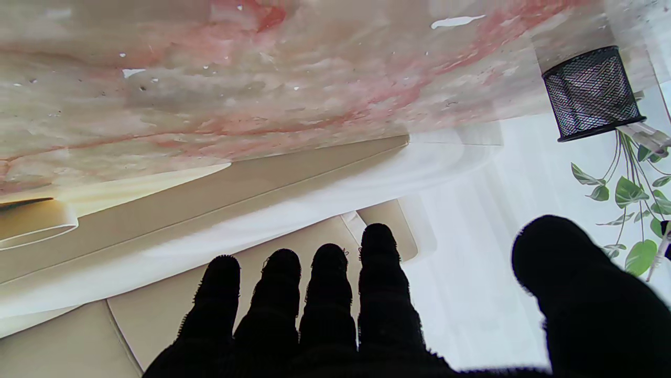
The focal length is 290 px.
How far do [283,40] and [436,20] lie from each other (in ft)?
0.38

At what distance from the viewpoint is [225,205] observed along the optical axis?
0.49 m

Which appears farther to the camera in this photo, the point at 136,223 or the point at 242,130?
the point at 136,223

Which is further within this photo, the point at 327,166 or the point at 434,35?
the point at 327,166

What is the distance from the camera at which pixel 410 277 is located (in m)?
0.55

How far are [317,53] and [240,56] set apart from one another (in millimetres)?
59

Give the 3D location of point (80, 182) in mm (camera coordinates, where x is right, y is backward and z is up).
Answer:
(-364, -422, 7)

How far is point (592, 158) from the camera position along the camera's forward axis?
772mm

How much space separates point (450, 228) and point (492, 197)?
0.513ft

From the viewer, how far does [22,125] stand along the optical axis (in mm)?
233

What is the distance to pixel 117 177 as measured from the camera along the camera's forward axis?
43.6cm

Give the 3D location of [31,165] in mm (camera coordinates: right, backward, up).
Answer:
(-335, -320, 26)

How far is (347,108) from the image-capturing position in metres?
0.36

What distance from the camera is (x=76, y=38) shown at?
15.6 cm

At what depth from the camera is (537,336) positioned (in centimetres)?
59.4

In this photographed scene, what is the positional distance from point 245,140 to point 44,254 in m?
0.35

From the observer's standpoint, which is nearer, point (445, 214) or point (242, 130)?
point (242, 130)

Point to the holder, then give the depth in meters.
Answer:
(591, 93), 0.358 meters
